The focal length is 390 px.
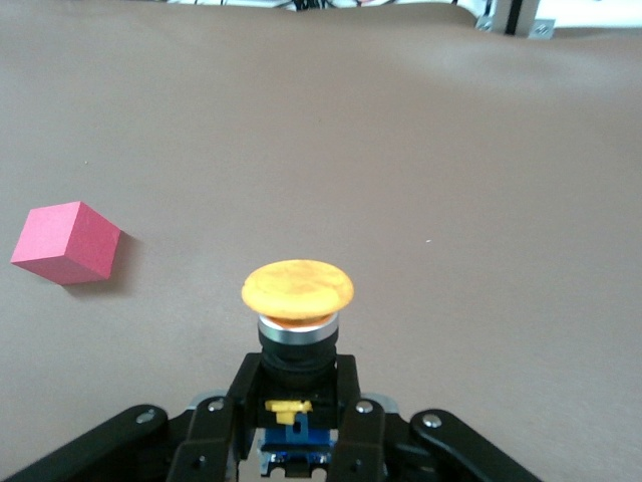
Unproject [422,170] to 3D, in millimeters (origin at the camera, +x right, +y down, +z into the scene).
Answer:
(94, -71, 369)

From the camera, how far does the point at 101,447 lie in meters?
0.096

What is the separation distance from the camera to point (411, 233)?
1.126 feet

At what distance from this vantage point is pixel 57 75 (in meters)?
0.587

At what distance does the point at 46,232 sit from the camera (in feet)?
1.179

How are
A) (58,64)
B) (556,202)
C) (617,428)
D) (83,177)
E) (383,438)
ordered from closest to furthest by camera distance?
1. (383,438)
2. (617,428)
3. (556,202)
4. (83,177)
5. (58,64)

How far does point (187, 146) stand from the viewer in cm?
45.5

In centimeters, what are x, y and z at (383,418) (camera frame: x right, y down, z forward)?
(1.7, 5.1, 11.4)

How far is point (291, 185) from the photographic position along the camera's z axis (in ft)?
1.299

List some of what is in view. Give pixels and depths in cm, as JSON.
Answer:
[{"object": "button", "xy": [299, 291], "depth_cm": 12.8}]

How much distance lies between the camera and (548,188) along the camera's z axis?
0.334 meters

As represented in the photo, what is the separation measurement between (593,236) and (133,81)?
57.6cm

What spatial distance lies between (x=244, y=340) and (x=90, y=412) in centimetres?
14.8

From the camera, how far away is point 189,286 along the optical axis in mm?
369

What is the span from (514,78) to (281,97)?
251 mm

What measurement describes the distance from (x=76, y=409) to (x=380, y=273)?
0.956 feet

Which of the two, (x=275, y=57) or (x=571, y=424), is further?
(x=275, y=57)

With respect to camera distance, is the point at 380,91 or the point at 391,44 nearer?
the point at 380,91
